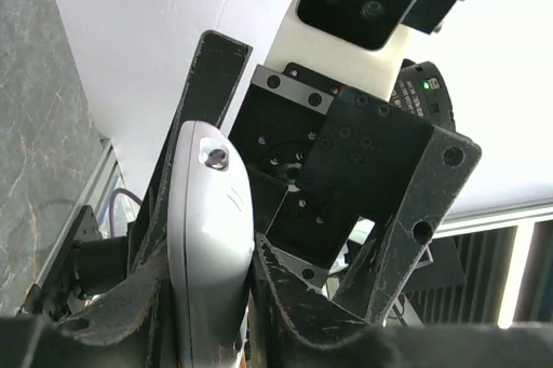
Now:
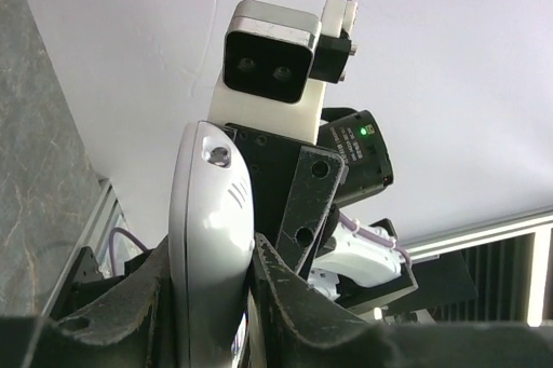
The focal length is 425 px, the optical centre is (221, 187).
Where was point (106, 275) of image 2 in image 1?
[105, 236]
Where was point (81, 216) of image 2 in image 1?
[82, 174]
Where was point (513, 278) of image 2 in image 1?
[492, 269]
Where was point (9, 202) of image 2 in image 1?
[13, 151]
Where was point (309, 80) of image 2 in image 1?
moved
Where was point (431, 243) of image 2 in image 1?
hidden
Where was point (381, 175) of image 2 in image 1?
moved
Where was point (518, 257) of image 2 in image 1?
[499, 248]
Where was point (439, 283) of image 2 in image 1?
[428, 267]
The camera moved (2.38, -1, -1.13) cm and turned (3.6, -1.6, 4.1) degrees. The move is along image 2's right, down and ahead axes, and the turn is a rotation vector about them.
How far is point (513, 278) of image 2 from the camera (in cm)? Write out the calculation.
Match in image 1: (492, 269)
Lens distortion: small
With the camera's turn undone = (492, 269) rotated by (-3.6, 1.6, -4.1) degrees = (519, 278)
Shift in x = 519 − 513 = 6 px, too small to triangulate
Depth by eye ≈ 264.3 cm
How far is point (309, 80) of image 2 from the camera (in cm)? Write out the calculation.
Match in image 1: it moved, so can't triangulate
Depth by eye ≈ 21.4 cm
